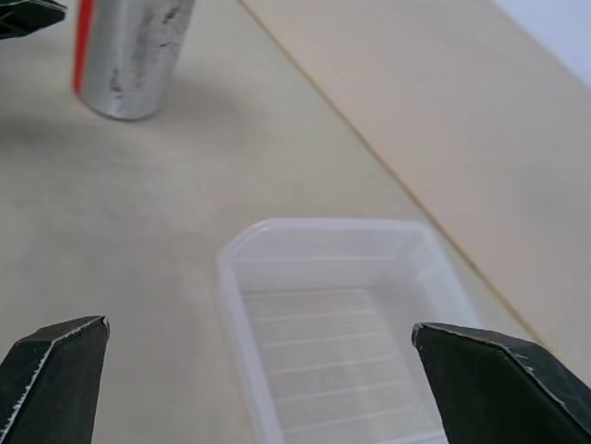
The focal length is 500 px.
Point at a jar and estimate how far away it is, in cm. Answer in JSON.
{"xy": [134, 42], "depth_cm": 23.1}
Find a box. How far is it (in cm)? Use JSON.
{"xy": [338, 344], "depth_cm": 23.7}
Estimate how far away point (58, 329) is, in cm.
8.6
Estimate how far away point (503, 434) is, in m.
0.074
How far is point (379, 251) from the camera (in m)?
0.244
